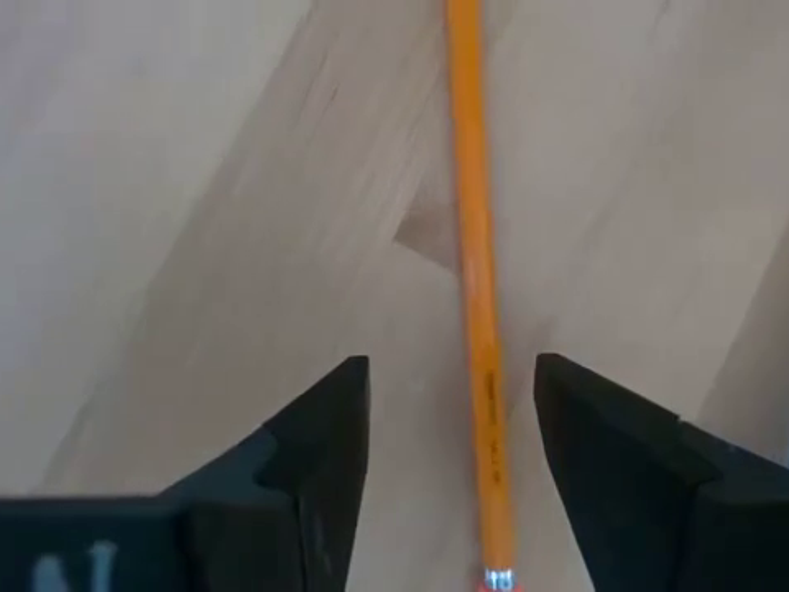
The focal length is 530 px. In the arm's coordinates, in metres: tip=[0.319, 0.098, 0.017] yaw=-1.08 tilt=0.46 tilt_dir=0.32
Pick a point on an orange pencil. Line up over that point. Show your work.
Orange pencil: at (472, 249)
Spot straight below the gripper: (437, 378)
Error right in the image ≈ 0.008 m
Error up in the image ≈ 0.033 m
Image right, in the arm's axes = (cos(yaw), sin(yaw)) = (cos(-1.08), sin(-1.08)) = (0.471, -0.882)
Image up, in the arm's axes = (-sin(yaw), cos(yaw)) = (0.882, 0.471)
Move = error right * image right + error up * image up = 0.008 * (0.471, -0.882) + 0.033 * (0.882, 0.471) = (0.033, 0.008) m
Target = tip + move = (0.319, 0.098) + (0.033, 0.008) = (0.352, 0.106) m
Length of the move = sqrt(0.033^2 + 0.008^2) = 0.034 m
Lined up already (within 0.02 m)? 0.034 >= 0.02, so no
